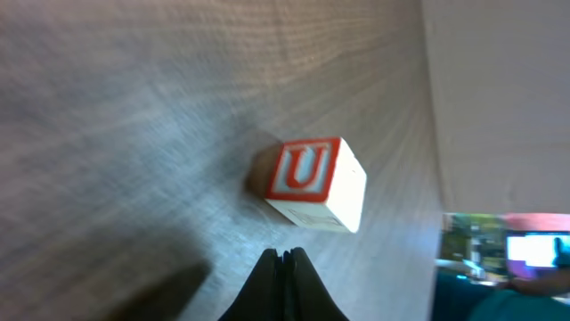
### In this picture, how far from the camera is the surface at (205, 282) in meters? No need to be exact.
0.09

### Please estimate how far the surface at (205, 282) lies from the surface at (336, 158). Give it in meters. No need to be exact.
0.06

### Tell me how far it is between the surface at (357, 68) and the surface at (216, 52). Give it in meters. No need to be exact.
0.14

